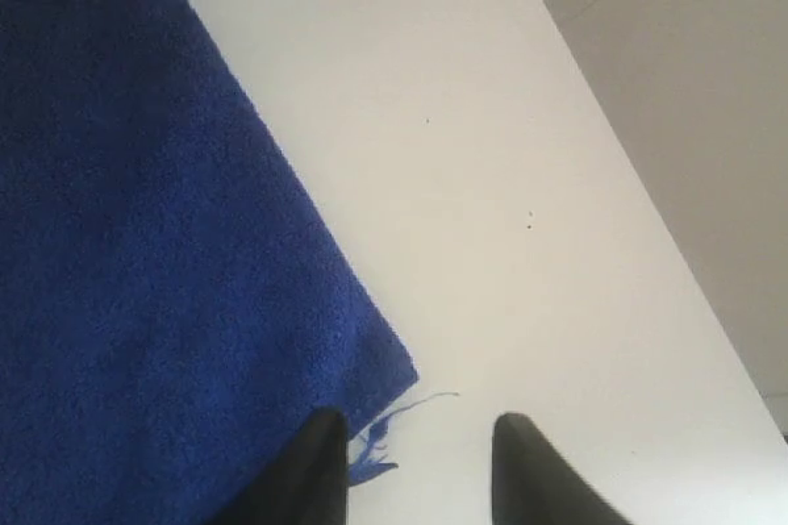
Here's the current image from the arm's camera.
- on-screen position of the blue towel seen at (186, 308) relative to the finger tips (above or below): Above.
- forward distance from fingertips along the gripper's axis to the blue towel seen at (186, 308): 68 mm.
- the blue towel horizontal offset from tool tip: 64 mm to the left.
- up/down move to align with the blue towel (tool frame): 3 mm up.
